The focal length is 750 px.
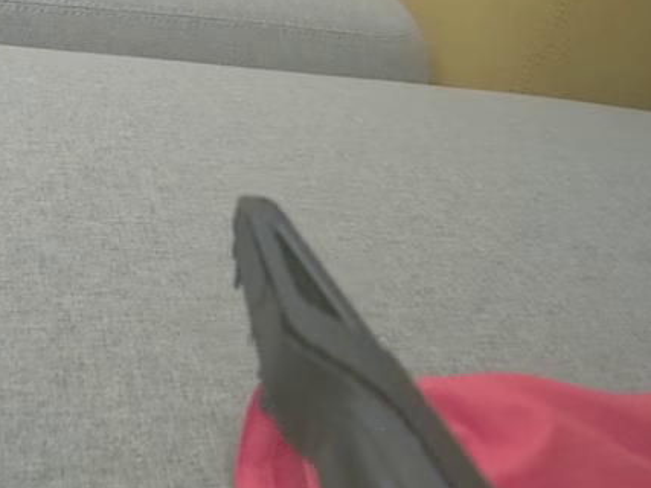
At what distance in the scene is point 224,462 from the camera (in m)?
0.227

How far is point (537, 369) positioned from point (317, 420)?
237 millimetres

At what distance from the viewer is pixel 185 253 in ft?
0.936

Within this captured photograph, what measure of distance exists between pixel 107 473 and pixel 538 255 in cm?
22.9

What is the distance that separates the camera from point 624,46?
2.449 ft

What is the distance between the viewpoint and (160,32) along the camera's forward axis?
0.584 m

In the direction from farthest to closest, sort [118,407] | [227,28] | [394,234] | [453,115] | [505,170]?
[227,28]
[453,115]
[505,170]
[394,234]
[118,407]

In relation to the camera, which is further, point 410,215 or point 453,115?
point 453,115

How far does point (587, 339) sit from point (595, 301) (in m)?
0.028

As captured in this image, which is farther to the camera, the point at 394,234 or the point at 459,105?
the point at 459,105

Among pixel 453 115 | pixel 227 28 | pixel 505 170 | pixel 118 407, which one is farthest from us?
pixel 227 28

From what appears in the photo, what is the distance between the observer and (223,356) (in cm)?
25.5

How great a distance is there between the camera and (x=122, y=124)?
34.8 cm

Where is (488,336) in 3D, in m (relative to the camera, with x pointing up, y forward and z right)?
(-0.033, 0.313, 0.057)

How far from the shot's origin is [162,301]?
0.861 feet

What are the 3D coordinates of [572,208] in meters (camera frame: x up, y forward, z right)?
(0.020, 0.420, 0.117)

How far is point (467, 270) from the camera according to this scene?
34.1cm

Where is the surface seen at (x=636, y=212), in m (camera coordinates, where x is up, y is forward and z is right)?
(0.018, 0.444, 0.152)

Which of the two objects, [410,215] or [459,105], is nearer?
[410,215]

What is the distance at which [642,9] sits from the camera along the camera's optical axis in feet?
2.378

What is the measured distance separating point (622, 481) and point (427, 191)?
6.59 inches

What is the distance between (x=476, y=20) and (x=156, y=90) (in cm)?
45.9

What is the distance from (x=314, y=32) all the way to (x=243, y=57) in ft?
0.234
